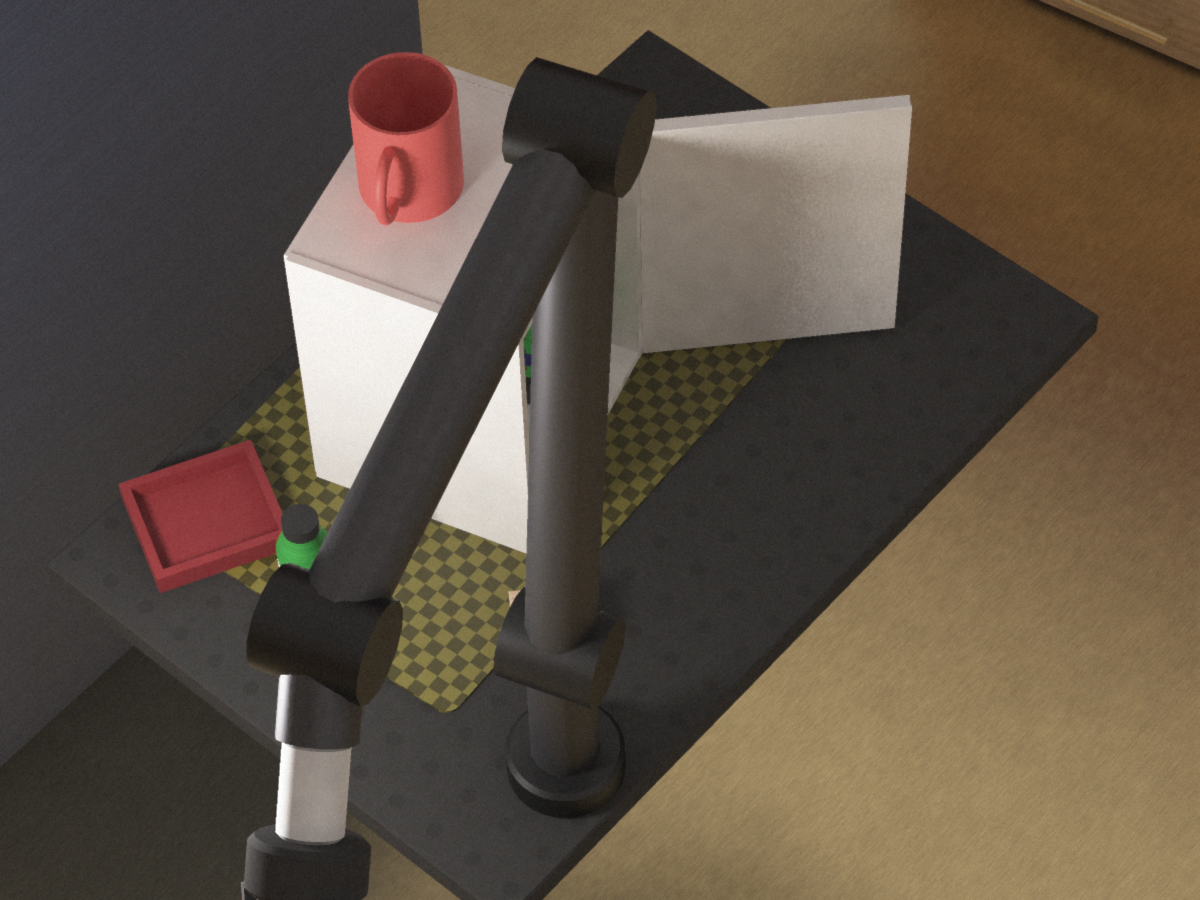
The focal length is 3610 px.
Input: Tell me how far into the scene the spot at (702, 326) sits, measured from the camera. Tell me briefly.
Output: 309 cm from the camera.
Input: please estimate depth for the mug at (406, 137)
Tell me briefly.
Output: 274 cm from the camera.
Input: Is the spot at (143, 860) or is the tray at (204, 515) the farther one from the camera? Tell me briefly.
Output: Farther: the spot at (143, 860)
